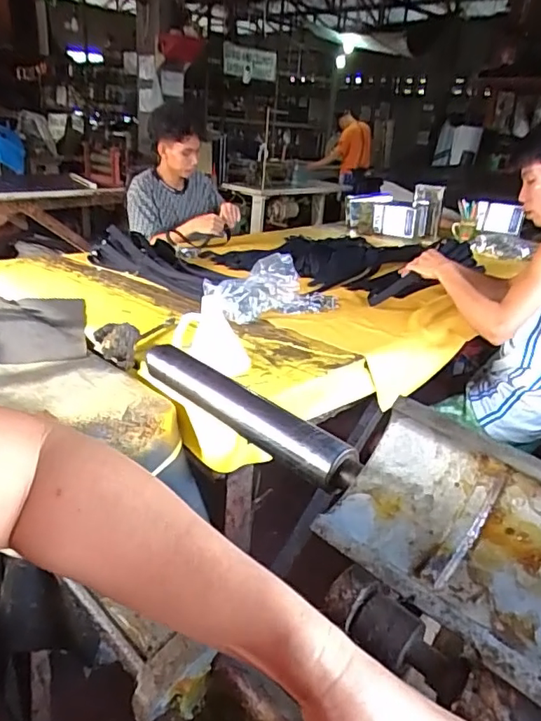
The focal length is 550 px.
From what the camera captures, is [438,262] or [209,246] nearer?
[438,262]

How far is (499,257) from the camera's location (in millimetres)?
2520

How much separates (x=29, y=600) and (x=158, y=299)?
933mm

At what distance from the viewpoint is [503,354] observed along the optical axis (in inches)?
61.09

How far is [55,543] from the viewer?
0.302 meters

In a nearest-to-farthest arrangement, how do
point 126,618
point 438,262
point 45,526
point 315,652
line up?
point 315,652 → point 45,526 → point 126,618 → point 438,262

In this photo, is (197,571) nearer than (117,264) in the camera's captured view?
Yes

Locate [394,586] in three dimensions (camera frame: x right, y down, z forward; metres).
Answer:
(0.072, 0.132, 0.319)

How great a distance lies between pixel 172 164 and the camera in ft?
8.161

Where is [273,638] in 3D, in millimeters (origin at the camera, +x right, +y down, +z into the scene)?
(1, 131, 257)

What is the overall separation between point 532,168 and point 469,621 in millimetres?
1503

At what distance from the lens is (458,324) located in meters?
1.565

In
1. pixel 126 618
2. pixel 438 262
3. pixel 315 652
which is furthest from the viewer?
pixel 438 262

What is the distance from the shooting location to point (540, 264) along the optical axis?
4.352ft

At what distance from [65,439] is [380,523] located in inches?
8.15

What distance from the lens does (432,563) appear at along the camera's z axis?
324 millimetres

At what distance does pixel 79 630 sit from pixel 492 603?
79.7cm

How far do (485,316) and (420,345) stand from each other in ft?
0.573

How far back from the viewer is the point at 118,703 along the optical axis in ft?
4.121

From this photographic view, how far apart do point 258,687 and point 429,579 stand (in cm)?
11.7

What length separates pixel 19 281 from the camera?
5.665 feet

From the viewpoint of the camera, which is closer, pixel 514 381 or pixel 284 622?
pixel 284 622

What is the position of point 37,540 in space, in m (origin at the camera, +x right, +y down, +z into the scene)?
(-0.131, 0.102, 0.308)
